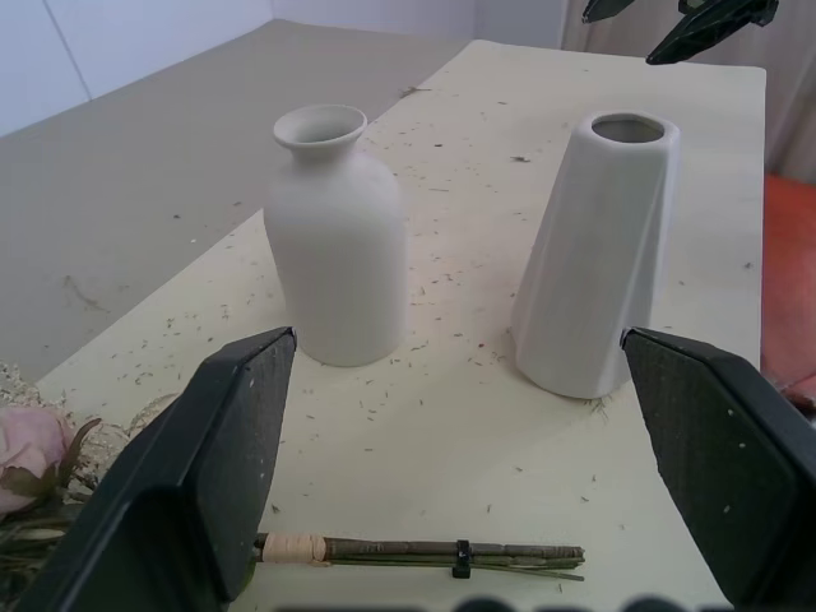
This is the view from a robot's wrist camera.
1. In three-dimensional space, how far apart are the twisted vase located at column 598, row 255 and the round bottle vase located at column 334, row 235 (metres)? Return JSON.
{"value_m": 0.124}
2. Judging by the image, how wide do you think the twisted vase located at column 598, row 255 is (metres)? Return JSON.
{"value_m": 0.059}
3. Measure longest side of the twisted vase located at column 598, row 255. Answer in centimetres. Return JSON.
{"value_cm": 14.6}
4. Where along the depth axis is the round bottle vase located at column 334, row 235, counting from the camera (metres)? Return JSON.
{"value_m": 0.246}
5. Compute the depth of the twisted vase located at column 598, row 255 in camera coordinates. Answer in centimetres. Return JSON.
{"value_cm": 22.6}
